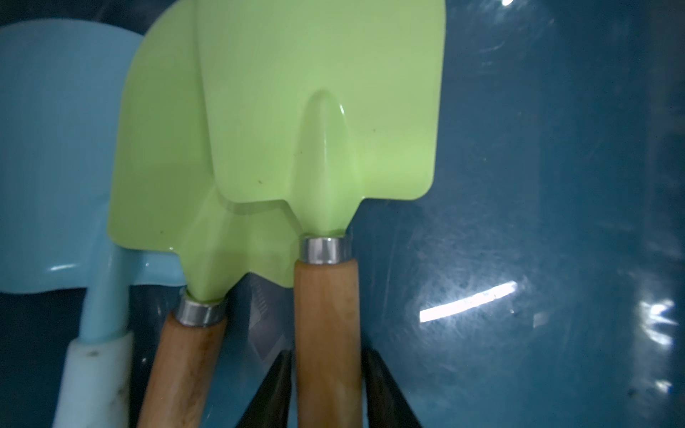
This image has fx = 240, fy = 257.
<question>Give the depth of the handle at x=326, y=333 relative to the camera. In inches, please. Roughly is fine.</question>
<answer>3in</answer>
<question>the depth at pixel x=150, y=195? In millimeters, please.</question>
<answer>79mm</answer>
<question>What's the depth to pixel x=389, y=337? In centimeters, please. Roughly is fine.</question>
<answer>10cm</answer>
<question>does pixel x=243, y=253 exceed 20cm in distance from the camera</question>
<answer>no</answer>
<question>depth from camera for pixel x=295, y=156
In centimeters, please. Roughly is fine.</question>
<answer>8cm</answer>
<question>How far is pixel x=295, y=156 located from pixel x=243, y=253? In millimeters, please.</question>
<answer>42mm</answer>
